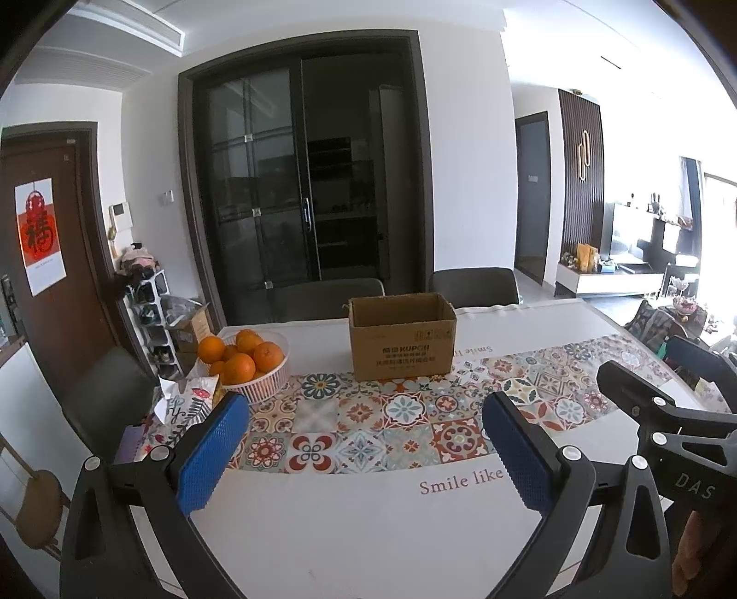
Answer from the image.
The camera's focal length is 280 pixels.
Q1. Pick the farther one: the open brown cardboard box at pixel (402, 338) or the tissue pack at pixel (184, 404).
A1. The open brown cardboard box.

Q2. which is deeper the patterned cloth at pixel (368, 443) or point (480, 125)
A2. Point (480, 125).

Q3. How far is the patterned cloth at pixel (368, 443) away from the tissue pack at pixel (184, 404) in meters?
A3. 0.34 meters.

